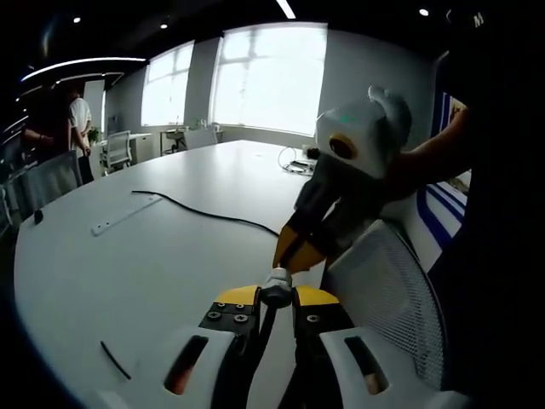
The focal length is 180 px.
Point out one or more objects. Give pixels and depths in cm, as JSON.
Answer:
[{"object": "gland", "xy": [277, 282], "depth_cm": 11.1}]

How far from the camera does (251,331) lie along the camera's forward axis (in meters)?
0.064

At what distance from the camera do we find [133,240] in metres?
0.349

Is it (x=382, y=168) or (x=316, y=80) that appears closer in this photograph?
(x=382, y=168)

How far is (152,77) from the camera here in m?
2.696

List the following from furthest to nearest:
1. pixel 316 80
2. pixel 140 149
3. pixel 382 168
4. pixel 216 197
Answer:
1. pixel 140 149
2. pixel 316 80
3. pixel 216 197
4. pixel 382 168

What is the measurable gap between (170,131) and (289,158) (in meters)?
2.542

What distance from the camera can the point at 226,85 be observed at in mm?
2345

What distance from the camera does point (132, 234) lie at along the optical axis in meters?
0.368

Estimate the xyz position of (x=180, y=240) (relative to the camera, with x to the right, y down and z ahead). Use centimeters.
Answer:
(-23.2, 8.4, 39.3)

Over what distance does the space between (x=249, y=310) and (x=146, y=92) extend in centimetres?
514.7

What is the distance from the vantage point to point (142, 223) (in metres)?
0.417

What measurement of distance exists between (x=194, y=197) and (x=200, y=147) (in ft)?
3.504

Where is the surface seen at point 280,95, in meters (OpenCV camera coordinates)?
(0.074, -1.553, 2.165)

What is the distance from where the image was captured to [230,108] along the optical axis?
2487 millimetres

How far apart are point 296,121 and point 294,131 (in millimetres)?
151

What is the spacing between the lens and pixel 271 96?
2.218 m

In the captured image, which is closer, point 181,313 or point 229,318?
point 229,318
